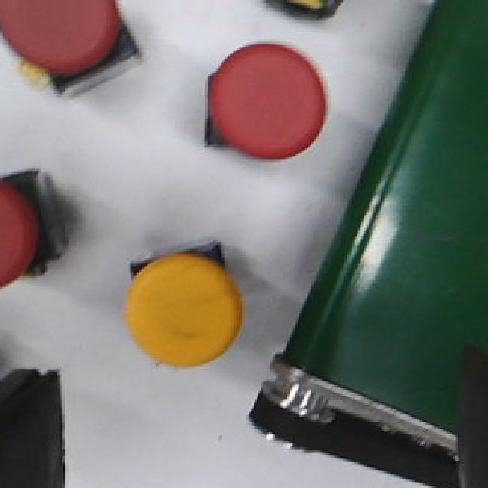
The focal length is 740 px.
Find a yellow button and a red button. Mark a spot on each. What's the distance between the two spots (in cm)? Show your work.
Yellow button: pixel (186, 310), depth ≈ 24.1 cm
Red button: pixel (266, 94), depth ≈ 23.6 cm
Offset in the image plane ≈ 7.4 cm
Depth offset = 24.1 − 23.6 = 0.5 cm
Total distance = √(offset in the image plane² + depth offset²) = √(7.4² + 0.5²) = 7.4 cm
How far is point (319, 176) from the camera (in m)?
0.32
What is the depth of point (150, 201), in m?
0.31
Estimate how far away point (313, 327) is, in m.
0.25
